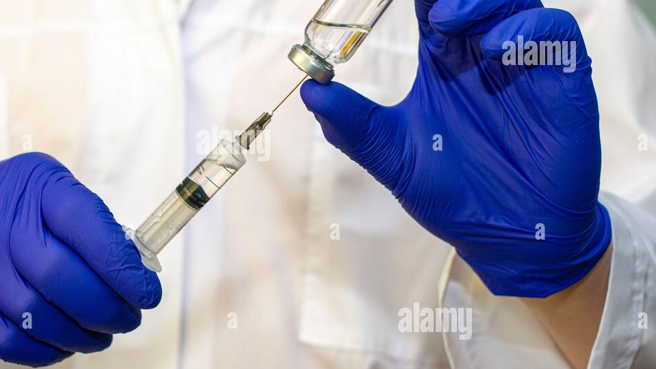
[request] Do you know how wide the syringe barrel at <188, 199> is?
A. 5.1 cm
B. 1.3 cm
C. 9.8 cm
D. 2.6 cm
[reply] B.
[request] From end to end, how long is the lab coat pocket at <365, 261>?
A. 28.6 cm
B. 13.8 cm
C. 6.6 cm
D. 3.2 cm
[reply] B.
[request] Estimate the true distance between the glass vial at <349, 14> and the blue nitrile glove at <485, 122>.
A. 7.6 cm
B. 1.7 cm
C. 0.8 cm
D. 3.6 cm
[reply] A.
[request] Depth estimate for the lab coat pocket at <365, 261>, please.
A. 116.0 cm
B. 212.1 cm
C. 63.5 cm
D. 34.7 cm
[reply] C.
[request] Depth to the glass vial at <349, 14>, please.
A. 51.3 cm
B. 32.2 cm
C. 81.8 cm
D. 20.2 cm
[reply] A.
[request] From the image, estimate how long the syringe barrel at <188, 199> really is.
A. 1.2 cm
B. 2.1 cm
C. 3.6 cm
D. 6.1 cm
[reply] D.
